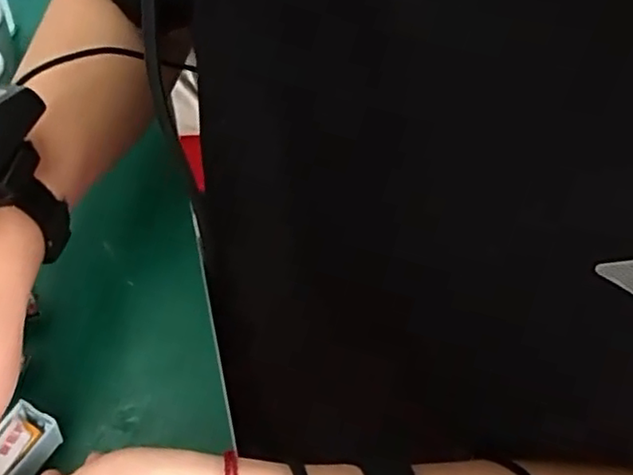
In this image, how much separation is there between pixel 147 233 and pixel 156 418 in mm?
140

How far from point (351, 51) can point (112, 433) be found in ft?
0.82

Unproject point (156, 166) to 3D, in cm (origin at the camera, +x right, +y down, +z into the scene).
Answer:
(-12.2, -5.2, 47.2)

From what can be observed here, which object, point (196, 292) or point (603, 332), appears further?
point (196, 292)

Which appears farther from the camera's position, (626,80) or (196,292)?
(196,292)

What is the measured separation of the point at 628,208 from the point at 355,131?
10.7 centimetres

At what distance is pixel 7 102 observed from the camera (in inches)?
11.61

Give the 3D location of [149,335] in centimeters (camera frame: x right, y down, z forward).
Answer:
(-11.1, 6.5, 40.7)

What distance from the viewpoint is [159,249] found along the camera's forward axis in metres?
0.45

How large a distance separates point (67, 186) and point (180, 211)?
0.12m

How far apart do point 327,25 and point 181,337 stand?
22.6 cm

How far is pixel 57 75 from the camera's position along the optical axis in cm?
33.3

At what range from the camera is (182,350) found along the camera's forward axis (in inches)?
15.83

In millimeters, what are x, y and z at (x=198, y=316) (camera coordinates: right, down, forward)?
(-81, 53, 418)

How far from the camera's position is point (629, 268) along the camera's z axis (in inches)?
8.32

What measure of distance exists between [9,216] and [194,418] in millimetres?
157

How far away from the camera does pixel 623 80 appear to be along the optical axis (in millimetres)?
262

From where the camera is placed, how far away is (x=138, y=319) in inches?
16.27

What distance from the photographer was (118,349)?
39.7cm

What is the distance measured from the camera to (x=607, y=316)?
26.6 centimetres
